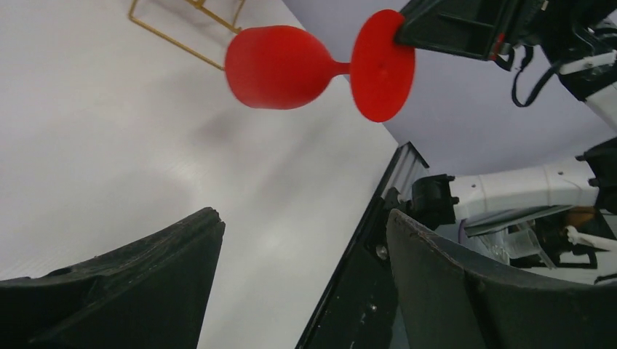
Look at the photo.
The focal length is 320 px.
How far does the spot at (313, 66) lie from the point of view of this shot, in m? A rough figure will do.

Around 0.24 m.

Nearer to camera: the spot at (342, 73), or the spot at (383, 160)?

The spot at (342, 73) is nearer.

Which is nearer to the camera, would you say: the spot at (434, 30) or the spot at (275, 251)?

The spot at (434, 30) is closest.

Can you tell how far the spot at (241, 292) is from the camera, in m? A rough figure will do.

About 0.39 m from the camera.

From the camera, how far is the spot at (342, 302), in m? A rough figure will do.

Roughly 0.48 m from the viewpoint.

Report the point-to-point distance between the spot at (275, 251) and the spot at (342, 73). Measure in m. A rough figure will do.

~0.28 m

